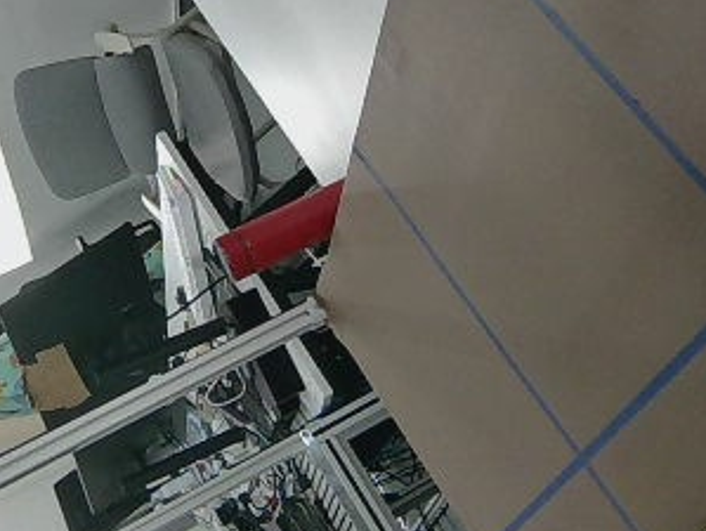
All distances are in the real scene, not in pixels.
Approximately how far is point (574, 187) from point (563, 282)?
111mm

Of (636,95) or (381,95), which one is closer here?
(636,95)

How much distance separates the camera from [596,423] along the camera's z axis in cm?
102.2

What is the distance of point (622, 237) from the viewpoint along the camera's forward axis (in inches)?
33.51

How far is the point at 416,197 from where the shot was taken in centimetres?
112.7

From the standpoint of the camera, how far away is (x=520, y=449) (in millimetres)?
1189

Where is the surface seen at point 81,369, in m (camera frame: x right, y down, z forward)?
(-0.577, 0.221, 2.312)

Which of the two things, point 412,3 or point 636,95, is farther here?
point 412,3

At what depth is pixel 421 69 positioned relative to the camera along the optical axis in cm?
99.6

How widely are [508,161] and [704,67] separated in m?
0.266

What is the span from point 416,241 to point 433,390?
9.04 inches

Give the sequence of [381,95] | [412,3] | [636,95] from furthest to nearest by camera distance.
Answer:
[381,95], [412,3], [636,95]

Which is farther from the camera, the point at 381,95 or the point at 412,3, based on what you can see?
the point at 381,95

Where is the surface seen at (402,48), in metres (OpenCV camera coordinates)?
(0.046, -0.202, 1.010)

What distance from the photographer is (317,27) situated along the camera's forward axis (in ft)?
4.561

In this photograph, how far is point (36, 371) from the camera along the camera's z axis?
221.9cm

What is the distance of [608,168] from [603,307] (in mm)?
143

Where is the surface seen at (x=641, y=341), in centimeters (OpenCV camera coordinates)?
(22.7, 5.8, 89.6)

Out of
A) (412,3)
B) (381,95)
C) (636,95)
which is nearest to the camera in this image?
(636,95)

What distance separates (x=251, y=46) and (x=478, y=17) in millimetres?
799

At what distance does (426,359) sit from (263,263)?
0.868ft

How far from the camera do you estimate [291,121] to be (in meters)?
1.618

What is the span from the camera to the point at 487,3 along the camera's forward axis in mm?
859
